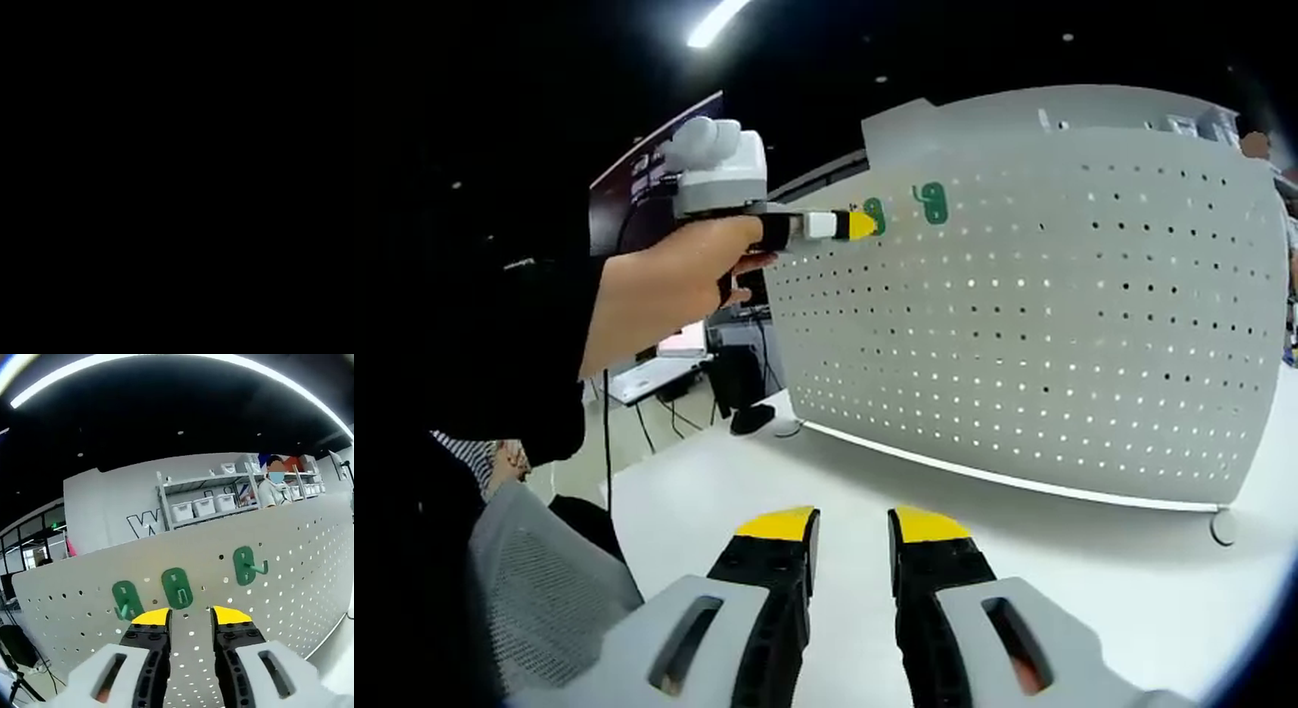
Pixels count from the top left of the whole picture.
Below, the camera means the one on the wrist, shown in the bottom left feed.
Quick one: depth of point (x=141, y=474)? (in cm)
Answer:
Approximately 266.6 centimeters
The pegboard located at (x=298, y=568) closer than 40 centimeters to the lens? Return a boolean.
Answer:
True
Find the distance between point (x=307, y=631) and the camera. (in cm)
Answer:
Approximately 17.1 centimeters
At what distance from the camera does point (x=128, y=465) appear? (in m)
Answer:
Approximately 2.663 meters
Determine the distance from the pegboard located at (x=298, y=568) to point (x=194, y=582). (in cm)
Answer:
Approximately 15.7 centimeters
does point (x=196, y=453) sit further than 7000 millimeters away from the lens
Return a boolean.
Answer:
False
